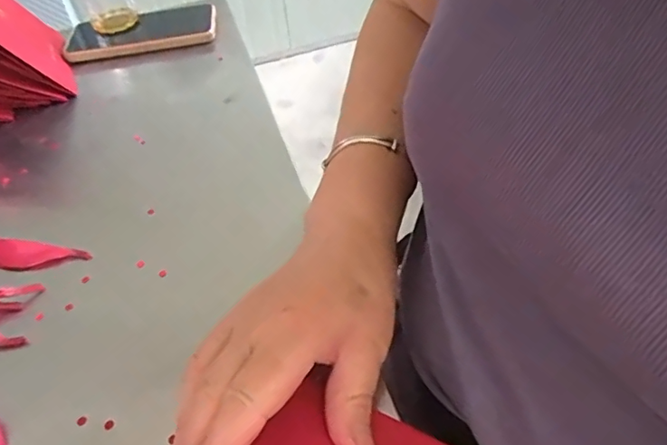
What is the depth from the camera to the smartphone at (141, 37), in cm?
57.6
